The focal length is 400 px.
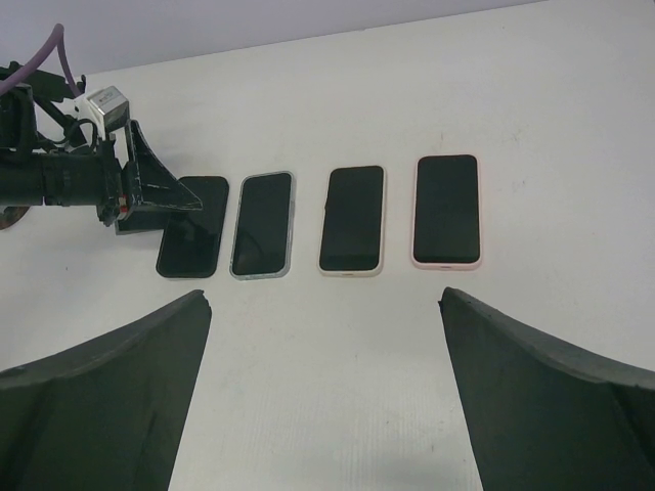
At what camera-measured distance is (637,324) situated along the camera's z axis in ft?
1.19

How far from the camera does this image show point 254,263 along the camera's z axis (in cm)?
48.5

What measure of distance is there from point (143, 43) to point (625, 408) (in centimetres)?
86.3

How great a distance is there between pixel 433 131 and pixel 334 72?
0.20 meters

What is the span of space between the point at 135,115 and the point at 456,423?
68.7 cm

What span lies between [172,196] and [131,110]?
34.5cm

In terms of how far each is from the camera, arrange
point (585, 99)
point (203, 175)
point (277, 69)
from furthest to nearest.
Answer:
point (277, 69), point (203, 175), point (585, 99)

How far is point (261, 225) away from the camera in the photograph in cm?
50.7

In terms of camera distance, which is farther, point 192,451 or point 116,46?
point 116,46

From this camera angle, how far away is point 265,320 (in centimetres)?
45.5

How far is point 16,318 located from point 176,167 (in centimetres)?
30.4

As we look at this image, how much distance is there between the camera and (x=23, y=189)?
0.40 m

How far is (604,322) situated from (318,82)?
1.616 ft

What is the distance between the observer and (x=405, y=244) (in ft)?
1.50

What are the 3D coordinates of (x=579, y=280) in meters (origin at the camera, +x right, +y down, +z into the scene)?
(0.250, 0.030, 0.393)

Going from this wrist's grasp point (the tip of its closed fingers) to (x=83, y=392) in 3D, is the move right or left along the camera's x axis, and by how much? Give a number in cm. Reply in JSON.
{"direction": "left", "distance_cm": 4.5}

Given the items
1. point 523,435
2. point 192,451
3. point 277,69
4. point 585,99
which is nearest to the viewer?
point 523,435

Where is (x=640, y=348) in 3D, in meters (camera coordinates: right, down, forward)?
(0.280, 0.088, 0.355)

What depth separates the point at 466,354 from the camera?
123 mm

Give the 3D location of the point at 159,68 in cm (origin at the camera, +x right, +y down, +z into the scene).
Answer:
(-31.7, -34.2, 74.1)

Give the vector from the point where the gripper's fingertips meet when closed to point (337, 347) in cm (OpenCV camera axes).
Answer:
(1.0, 8.4, 27.2)

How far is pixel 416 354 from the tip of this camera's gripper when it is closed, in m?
0.28

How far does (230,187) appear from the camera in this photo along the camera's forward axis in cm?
56.0

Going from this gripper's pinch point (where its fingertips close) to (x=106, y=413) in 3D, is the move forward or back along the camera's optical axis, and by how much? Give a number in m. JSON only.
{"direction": "back", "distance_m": 0.067}

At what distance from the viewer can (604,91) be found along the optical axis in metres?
0.49

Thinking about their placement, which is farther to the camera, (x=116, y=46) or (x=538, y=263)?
(x=116, y=46)

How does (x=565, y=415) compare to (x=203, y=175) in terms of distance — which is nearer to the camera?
(x=565, y=415)
